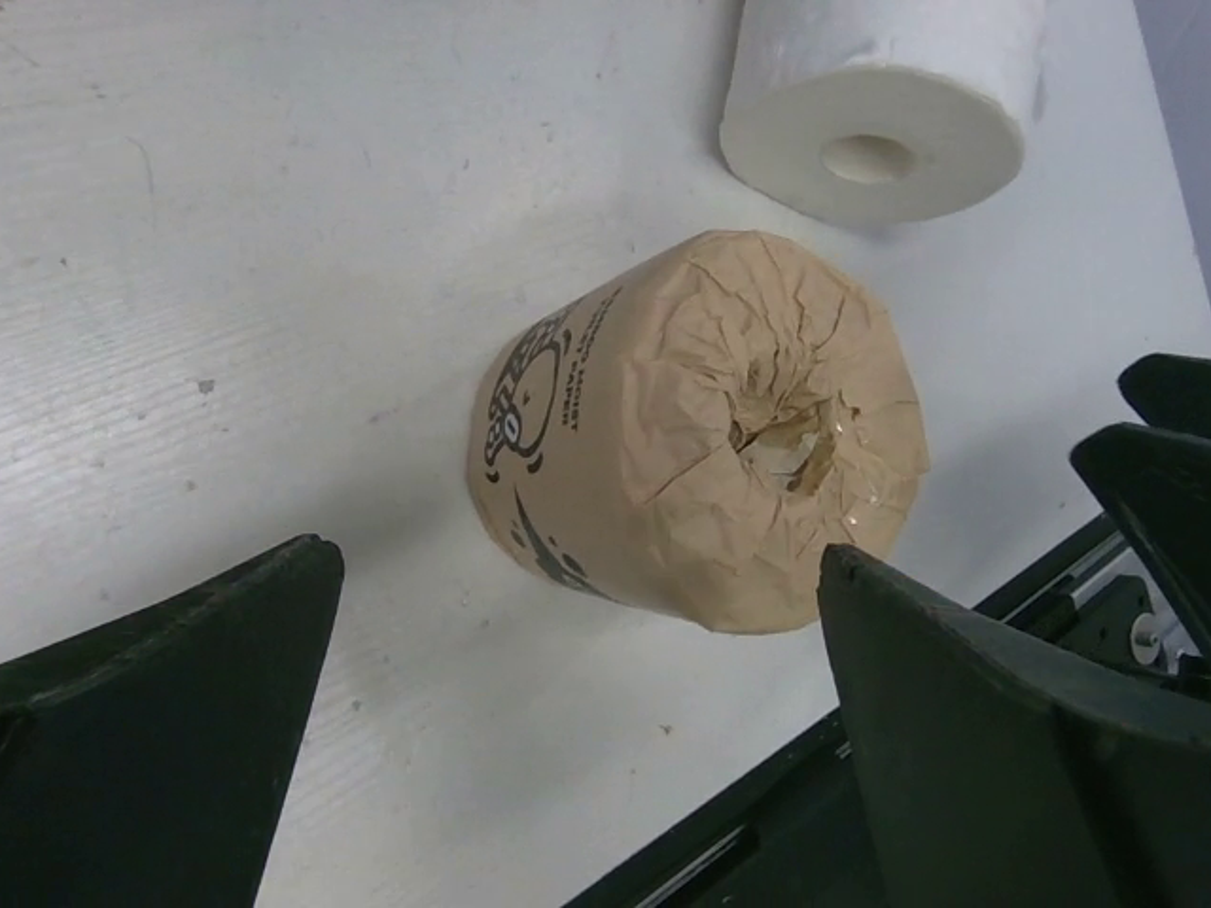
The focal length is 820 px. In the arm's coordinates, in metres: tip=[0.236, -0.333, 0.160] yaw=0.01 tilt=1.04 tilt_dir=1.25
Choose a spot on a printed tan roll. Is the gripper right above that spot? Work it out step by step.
Printed tan roll: pixel (699, 445)
Where the gripper would land: (383, 540)
Error right in the image ≈ 0.045 m
Error up in the image ≈ 0.025 m
Image right, in the arm's axes = (cos(yaw), sin(yaw)) = (cos(0.01), sin(0.01)) = (1.000, 0.010)
Image up, in the arm's axes = (-sin(yaw), cos(yaw)) = (-0.010, 1.000)
Move = error right × image right + error up × image up = 0.045 × (1.000, 0.010) + 0.025 × (-0.010, 1.000) = (0.045, 0.025) m
New position = tip + move = (0.236, -0.333) + (0.045, 0.025) = (0.281, -0.308) m
Length of the move = √(0.045² + 0.025²) = 0.051 m
Lined up (within 0.02 m)? 0.051 ≥ 0.02, so no
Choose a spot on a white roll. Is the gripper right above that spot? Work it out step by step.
White roll: pixel (882, 86)
Where the gripper would land: (383, 540)
Error right in the image ≈ 0.137 m
Error up in the image ≈ 0.151 m
Image right, in the arm's axes = (cos(yaw), sin(yaw)) = (cos(0.01), sin(0.01)) = (1.000, 0.010)
Image up, in the arm's axes = (-sin(yaw), cos(yaw)) = (-0.010, 1.000)
Move = error right × image right + error up × image up = 0.137 × (1.000, 0.010) + 0.151 × (-0.010, 1.000) = (0.135, 0.152) m
New position = tip + move = (0.236, -0.333) + (0.135, 0.152) = (0.371, -0.181) m
Length of the move = √(0.135² + 0.152²) = 0.203 m
Lined up (within 0.02 m)? 0.203 ≥ 0.02, so no
